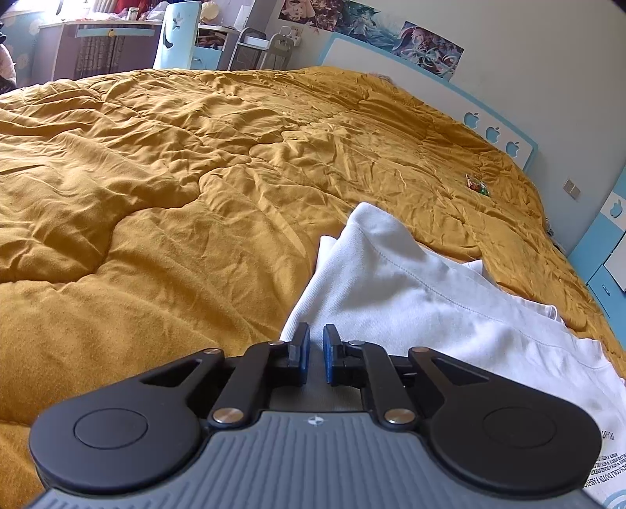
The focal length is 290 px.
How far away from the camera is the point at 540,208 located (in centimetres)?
125.0

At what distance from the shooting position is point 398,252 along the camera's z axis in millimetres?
241

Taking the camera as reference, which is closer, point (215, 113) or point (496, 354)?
point (496, 354)

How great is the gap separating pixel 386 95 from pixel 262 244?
4.729 ft

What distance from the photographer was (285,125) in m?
0.488

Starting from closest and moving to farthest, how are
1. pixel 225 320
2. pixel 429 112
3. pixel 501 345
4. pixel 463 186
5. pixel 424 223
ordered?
pixel 225 320 < pixel 501 345 < pixel 424 223 < pixel 463 186 < pixel 429 112

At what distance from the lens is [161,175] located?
0.204 meters

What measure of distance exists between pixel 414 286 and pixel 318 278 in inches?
3.28

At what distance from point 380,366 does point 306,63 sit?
2055mm

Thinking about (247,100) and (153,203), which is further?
(247,100)

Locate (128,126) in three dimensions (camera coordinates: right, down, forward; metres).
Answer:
(-0.221, -0.161, 0.270)

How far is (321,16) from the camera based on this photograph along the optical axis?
1.425m

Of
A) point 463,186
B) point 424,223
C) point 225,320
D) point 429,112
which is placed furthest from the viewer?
point 429,112

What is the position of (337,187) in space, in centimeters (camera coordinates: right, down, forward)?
(2.8, -9.1, 34.9)

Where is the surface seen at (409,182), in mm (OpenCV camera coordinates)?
(168, -141, 487)

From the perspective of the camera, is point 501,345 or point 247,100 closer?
point 501,345

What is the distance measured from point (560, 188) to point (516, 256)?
1836 mm

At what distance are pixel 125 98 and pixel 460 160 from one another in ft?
4.549

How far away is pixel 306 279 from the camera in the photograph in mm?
190

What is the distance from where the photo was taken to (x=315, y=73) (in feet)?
4.131

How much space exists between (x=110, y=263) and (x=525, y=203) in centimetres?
165.2

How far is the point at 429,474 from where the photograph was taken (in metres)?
0.041

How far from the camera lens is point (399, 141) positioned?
1016 mm
